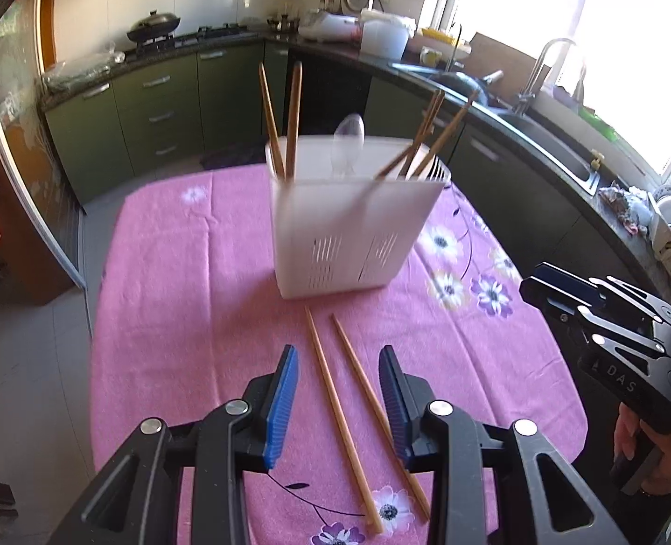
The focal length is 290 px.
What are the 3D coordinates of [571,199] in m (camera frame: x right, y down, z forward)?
(0.576, -0.187, 0.508)

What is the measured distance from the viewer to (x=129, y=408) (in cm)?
20.5

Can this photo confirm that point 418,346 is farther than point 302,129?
No

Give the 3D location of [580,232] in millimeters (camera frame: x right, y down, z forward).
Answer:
(614, -109, 520)

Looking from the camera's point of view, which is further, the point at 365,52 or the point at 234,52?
the point at 234,52

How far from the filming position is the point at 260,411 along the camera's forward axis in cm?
7.8

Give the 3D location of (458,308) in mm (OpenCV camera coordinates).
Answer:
(154, 44, 335)

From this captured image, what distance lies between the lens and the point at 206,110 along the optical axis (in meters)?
1.362

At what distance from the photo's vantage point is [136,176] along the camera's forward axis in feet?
4.454

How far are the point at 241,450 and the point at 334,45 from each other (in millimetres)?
1486

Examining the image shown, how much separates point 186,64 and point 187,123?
376mm

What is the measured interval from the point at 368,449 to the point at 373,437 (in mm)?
12

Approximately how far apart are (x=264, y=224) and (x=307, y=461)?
0.947 ft

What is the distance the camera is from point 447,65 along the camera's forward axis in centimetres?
95.8

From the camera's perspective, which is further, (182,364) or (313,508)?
(182,364)

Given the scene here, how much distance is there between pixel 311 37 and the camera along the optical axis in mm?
1060

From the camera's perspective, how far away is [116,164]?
1203 mm

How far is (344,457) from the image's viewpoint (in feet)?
0.716

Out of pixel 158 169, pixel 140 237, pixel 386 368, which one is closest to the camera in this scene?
pixel 386 368

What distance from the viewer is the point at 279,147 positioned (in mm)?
214

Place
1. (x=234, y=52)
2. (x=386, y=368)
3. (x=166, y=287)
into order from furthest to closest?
(x=234, y=52) → (x=166, y=287) → (x=386, y=368)

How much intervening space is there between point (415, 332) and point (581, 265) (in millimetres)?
608

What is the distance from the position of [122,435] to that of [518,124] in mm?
1300
